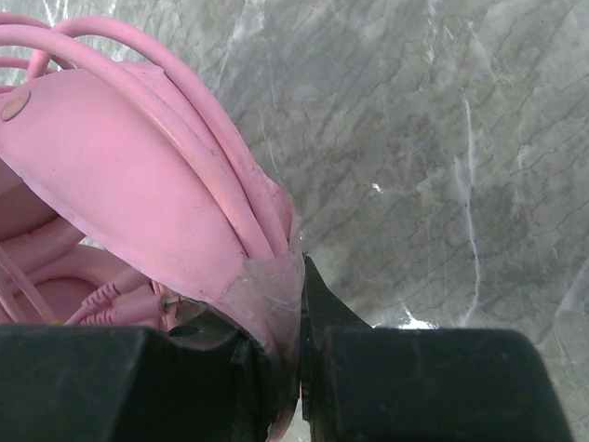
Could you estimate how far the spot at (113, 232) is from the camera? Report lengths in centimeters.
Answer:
Around 8.4 cm.
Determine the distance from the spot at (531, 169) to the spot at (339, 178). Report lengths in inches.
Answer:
Roughly 3.0 in in a straight line.
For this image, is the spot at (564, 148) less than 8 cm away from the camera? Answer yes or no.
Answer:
no
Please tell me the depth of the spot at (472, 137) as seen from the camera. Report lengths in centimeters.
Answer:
The camera is 14.0 cm from the spot at (472, 137).
